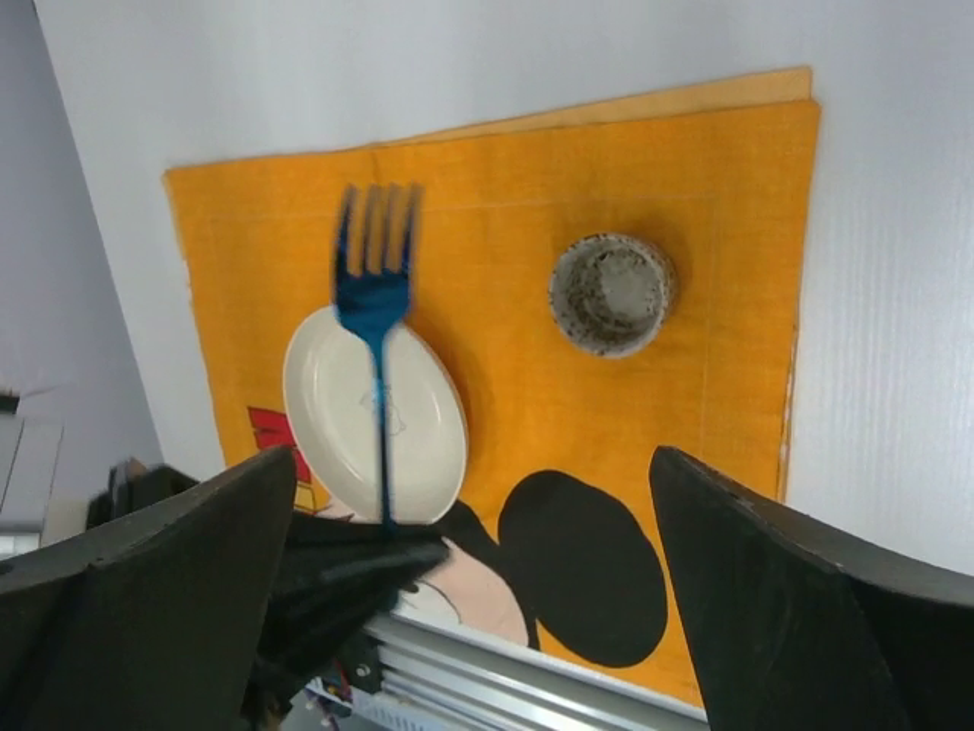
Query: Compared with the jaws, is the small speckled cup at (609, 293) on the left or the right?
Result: Right
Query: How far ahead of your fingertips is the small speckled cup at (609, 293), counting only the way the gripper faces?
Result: 198 mm
